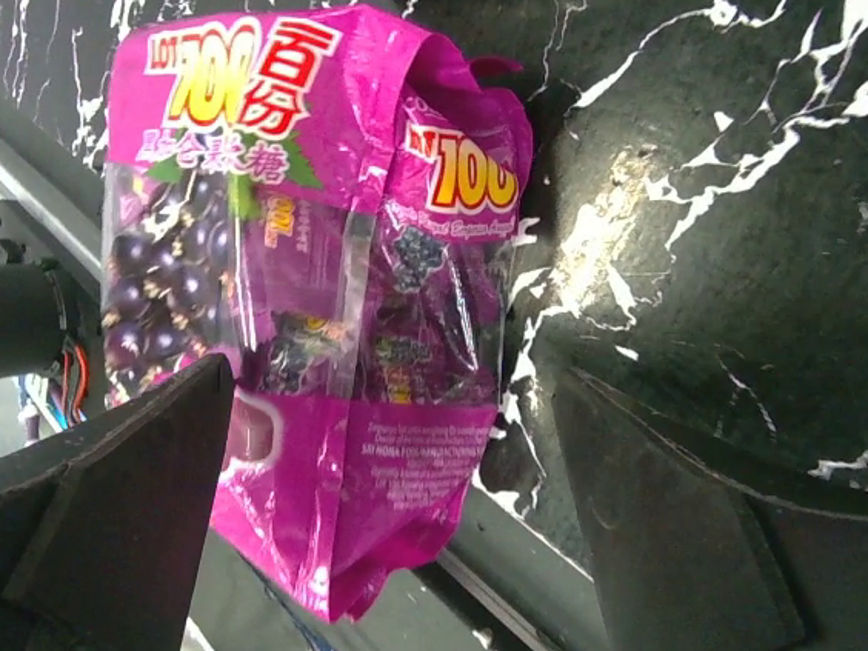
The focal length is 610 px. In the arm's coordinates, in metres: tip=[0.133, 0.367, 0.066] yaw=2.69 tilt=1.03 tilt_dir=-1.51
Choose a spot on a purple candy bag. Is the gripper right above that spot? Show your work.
Purple candy bag: pixel (317, 171)
Where the gripper would land: (429, 375)
Offset right in the image ≈ -0.015 m
Offset up in the image ≈ 0.053 m
Image right, in the arm's axes = (cos(yaw), sin(yaw)) = (cos(2.69), sin(2.69)) = (-0.900, 0.436)
Image up, in the arm's axes = (-sin(yaw), cos(yaw)) = (-0.436, -0.900)
Move = offset right × image right + offset up × image up = -0.015 × (-0.900, 0.436) + 0.053 × (-0.436, -0.900) = (-0.010, -0.054) m
Target = tip + move = (0.133, 0.367) + (-0.010, -0.054) = (0.123, 0.313) m
Distance to move = √((-0.010)² + (-0.054)²) = 0.055 m
Lined up (within 0.02 m)? 0.055 ≥ 0.02, so no
